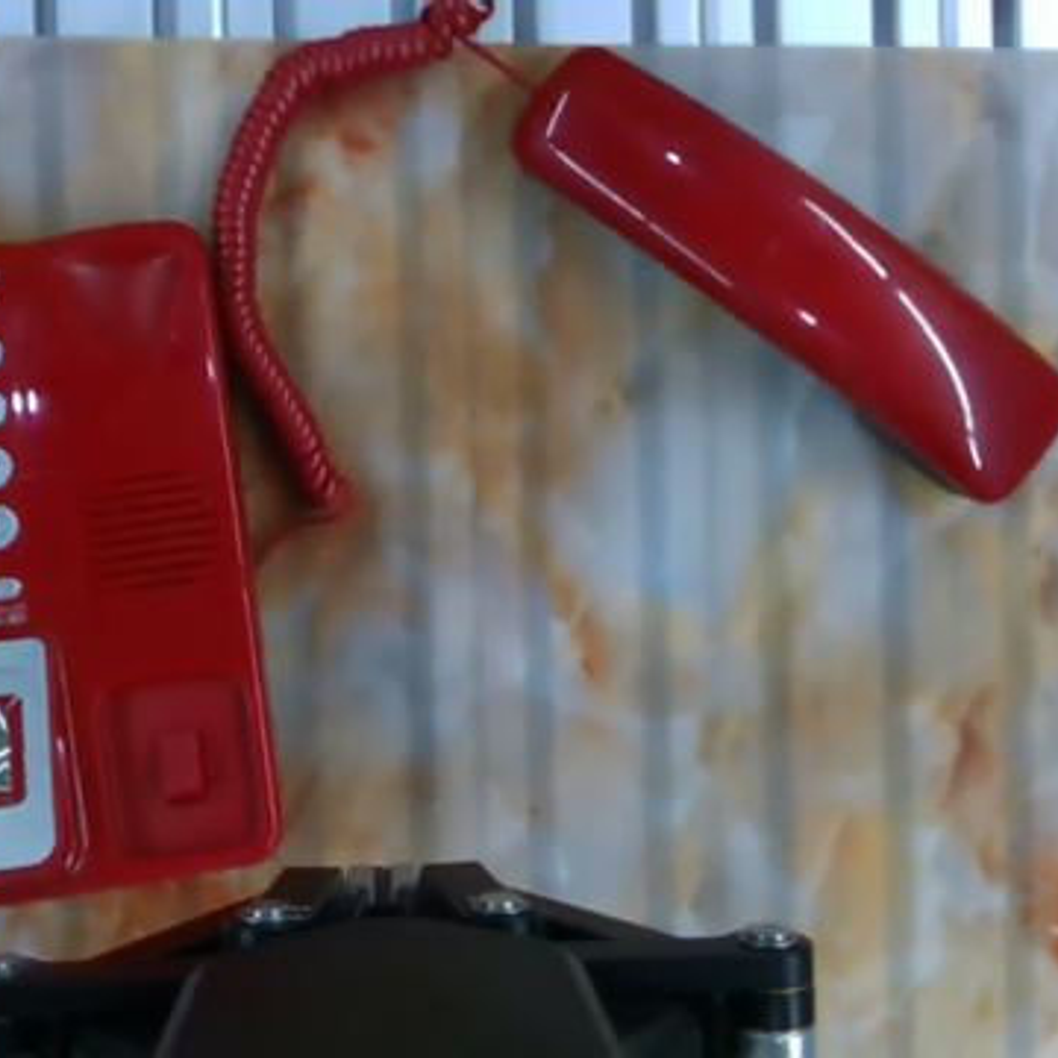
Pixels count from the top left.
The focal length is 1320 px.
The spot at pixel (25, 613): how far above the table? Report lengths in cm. 5 cm
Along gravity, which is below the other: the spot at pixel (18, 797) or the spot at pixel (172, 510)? The spot at pixel (172, 510)
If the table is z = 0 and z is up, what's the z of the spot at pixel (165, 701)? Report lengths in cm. 5 cm
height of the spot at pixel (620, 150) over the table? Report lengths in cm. 4 cm
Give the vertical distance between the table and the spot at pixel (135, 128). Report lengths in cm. 0 cm
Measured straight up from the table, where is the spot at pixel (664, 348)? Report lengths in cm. 0 cm
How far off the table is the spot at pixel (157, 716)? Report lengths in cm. 5 cm
